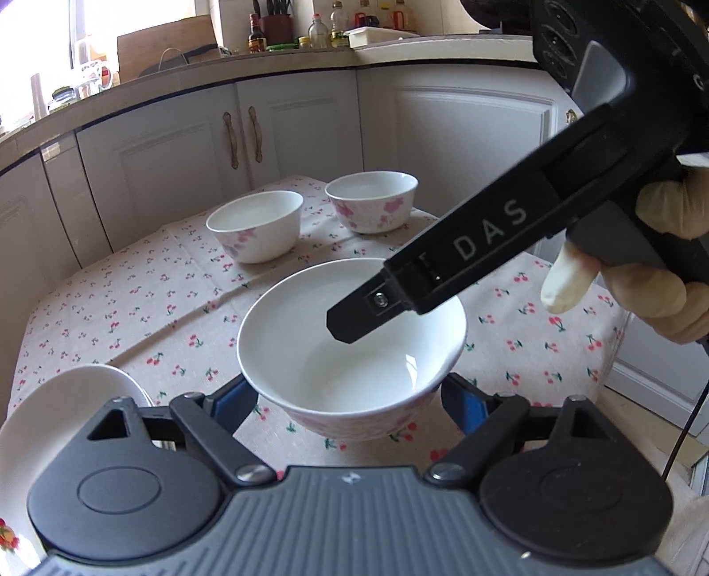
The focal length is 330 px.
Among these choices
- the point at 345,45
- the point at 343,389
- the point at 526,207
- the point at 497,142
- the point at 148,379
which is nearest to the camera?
the point at 526,207

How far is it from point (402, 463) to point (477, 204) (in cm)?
14.4

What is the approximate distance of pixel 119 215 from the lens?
0.567 metres

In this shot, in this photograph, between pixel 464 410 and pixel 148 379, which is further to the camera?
pixel 148 379

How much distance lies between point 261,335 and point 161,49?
1.143m

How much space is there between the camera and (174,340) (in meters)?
0.260

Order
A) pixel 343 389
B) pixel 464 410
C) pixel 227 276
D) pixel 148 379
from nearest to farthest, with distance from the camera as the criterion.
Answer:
1. pixel 464 410
2. pixel 343 389
3. pixel 148 379
4. pixel 227 276

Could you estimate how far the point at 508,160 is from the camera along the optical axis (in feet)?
2.032

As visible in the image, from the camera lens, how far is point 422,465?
159 mm

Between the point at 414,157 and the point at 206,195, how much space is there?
538 millimetres

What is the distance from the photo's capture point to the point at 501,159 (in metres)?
0.632

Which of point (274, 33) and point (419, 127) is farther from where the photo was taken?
point (274, 33)

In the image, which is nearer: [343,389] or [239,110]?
[343,389]

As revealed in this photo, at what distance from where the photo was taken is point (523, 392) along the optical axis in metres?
0.185

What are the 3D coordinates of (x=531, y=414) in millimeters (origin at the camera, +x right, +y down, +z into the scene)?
(54, 35, 83)

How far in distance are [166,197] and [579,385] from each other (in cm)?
77.7

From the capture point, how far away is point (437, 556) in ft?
0.127

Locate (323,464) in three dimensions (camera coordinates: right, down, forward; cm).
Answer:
(-1.5, 9.2, 16.5)

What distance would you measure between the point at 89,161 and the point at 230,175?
13.65 inches

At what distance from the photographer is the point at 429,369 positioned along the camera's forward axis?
153 millimetres

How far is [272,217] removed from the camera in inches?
15.34

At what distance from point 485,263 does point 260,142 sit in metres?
0.766

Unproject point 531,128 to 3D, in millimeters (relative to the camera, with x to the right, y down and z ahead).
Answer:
(369, -348, 539)
